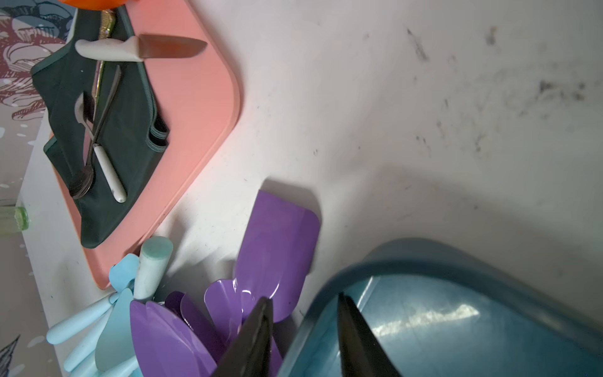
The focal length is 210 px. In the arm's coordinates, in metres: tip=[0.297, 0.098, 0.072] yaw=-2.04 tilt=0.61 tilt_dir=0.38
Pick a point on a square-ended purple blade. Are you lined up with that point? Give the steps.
Square-ended purple blade: pixel (280, 234)
Spot straight below the gripper: (343, 258)
Error right in the image ≈ -0.040 m
Error up in the image ≈ 0.015 m
Image right, in the arm's axes = (cos(yaw), sin(yaw)) = (cos(-2.04), sin(-2.04)) = (-0.452, -0.892)
Image up, in the arm's axes = (-sin(yaw), cos(yaw)) = (0.892, -0.452)
Move = error right × image right + error up × image up = -0.040 × (-0.452, -0.892) + 0.015 × (0.892, -0.452) = (0.031, 0.029) m
Target = tip + move = (0.297, 0.098) + (0.031, 0.029) = (0.328, 0.127) m
Distance to move = √(0.031² + 0.029²) = 0.042 m
Lined up (within 0.02 m)? 0.042 ≥ 0.02, so no
